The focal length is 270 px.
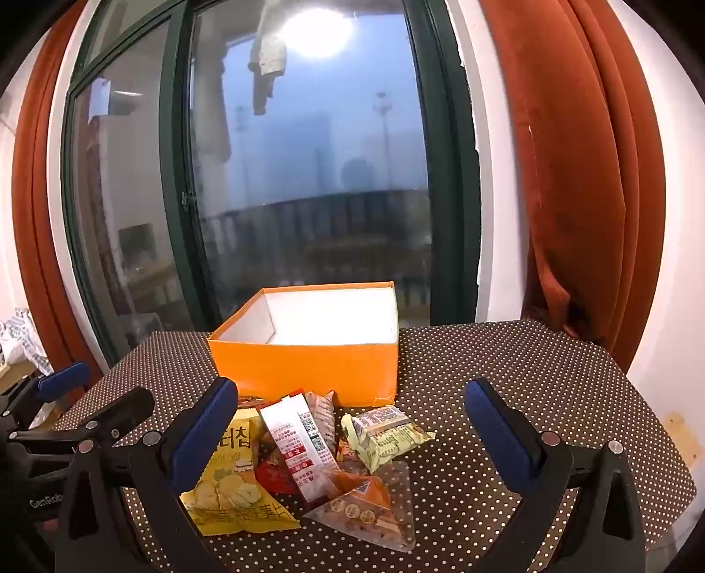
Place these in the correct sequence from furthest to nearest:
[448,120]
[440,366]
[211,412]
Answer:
[448,120], [440,366], [211,412]

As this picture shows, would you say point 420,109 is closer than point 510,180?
No

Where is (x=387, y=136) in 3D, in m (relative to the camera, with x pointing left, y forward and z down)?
(-0.104, 0.651, -0.458)

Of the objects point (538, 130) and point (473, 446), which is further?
point (538, 130)

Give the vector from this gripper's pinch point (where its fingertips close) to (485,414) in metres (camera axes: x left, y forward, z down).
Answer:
(-0.050, -0.041, 0.007)

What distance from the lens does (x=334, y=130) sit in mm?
657

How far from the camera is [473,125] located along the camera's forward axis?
1.736ft

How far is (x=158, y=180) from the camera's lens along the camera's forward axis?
2.328 feet

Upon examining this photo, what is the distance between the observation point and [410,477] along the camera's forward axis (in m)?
0.28

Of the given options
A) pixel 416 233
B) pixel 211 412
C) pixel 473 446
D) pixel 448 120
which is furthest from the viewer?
pixel 416 233

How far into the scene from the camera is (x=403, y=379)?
0.46 m

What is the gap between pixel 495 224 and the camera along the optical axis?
555 millimetres

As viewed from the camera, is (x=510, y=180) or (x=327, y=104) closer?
(x=510, y=180)

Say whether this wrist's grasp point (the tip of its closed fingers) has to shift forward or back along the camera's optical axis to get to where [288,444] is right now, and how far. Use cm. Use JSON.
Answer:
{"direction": "forward", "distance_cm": 14.0}

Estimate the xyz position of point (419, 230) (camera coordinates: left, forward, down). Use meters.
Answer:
(-0.199, 0.748, -0.204)

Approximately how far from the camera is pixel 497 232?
0.56 meters

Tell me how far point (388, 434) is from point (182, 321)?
0.98 metres

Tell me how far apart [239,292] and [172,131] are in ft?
2.02

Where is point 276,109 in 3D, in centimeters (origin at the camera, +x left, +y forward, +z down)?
(22.0, 63.7, -57.0)

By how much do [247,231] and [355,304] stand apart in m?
0.45

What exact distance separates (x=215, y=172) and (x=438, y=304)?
32.41 inches

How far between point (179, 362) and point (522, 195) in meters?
0.92

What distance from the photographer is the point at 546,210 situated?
0.43 meters

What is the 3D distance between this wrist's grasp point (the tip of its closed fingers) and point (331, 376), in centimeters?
26.6

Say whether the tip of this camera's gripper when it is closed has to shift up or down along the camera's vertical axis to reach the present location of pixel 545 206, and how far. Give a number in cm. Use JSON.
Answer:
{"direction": "up", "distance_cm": 23.3}

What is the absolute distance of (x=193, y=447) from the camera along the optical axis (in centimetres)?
6.8

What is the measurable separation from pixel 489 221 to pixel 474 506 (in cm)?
58.9
